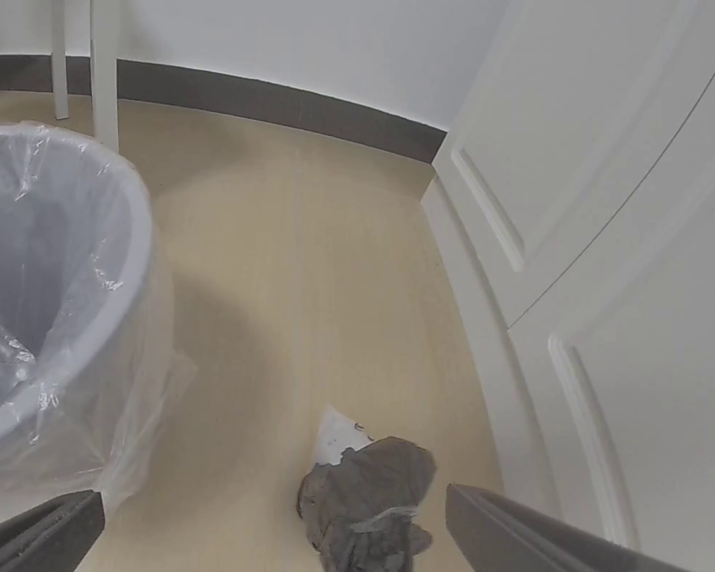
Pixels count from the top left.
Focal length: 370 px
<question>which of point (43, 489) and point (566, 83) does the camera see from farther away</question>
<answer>Point (566, 83)</answer>
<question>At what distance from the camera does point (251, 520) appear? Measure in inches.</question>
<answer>11.3 inches</answer>
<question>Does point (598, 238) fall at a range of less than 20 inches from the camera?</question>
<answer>Yes</answer>
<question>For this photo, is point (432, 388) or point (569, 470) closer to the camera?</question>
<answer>Point (569, 470)</answer>
